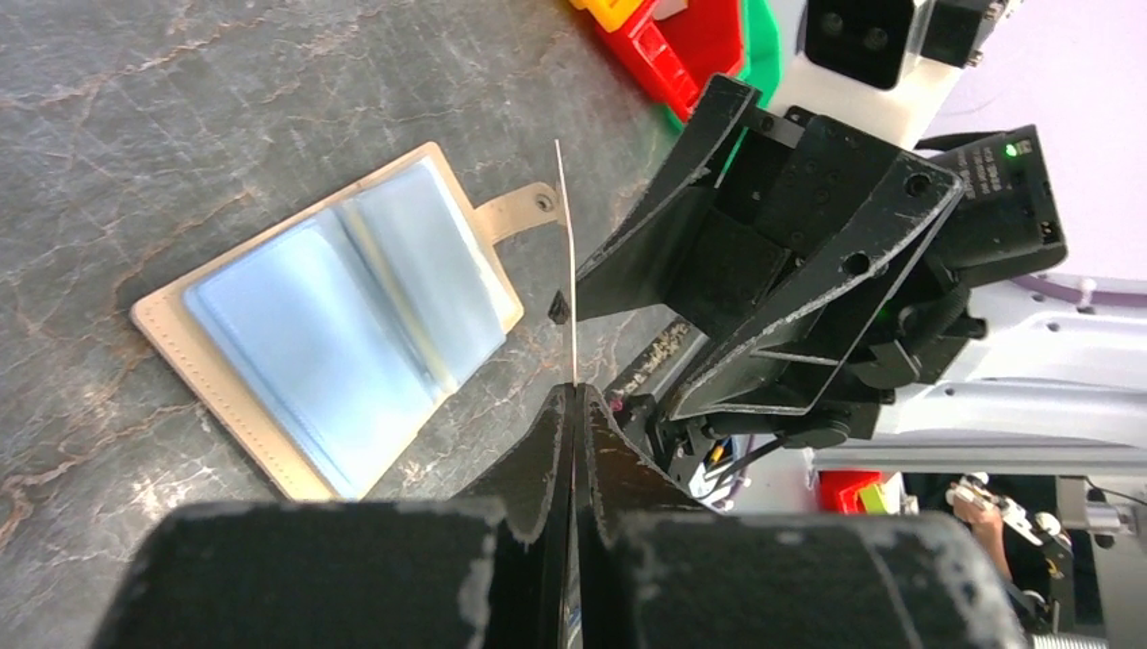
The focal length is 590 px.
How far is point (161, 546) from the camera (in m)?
0.032
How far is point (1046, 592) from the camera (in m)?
1.179
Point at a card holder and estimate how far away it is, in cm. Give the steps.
Position in the image: (325, 331)
Endpoints: (284, 220), (407, 445)
Span in pixels = √((407 - 284)² + (445 - 220)²) = 256 px
Physical span ≈ 10.3 cm
Distance = focal length × physical span / span in pixels = 590 × 10.3 / 256 = 23.7 cm
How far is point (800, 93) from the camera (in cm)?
23.6
